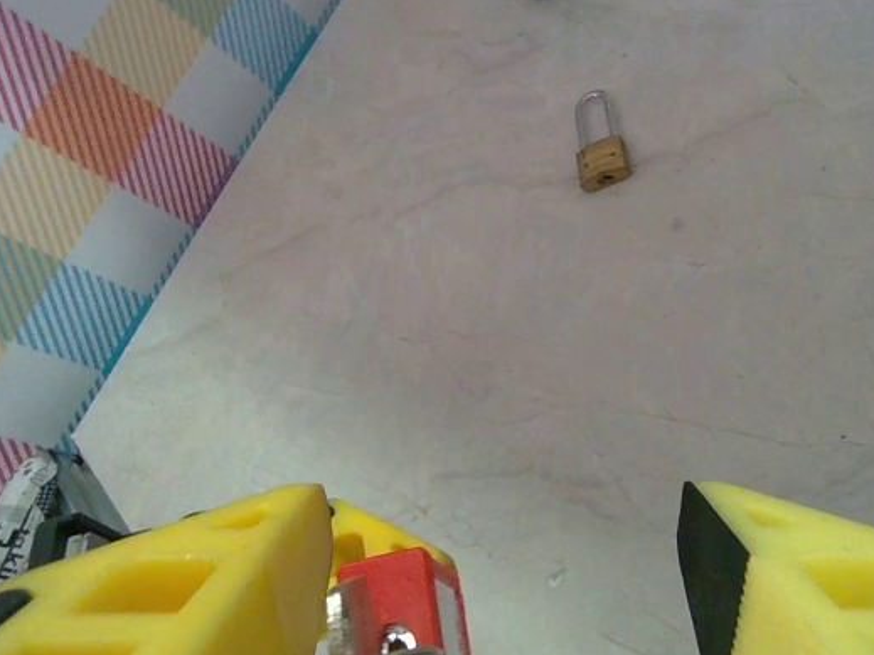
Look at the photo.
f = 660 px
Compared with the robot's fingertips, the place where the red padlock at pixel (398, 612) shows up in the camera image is lower.
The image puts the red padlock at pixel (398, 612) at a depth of 0.137m.
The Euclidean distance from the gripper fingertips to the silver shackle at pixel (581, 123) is 0.361m.
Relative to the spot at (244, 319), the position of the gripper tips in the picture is lower.
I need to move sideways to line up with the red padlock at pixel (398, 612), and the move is 0.022m to the left.
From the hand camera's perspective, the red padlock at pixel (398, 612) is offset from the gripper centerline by 0.052m down.
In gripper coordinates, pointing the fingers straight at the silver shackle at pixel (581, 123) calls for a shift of 0.053m to the right and 0.032m down.
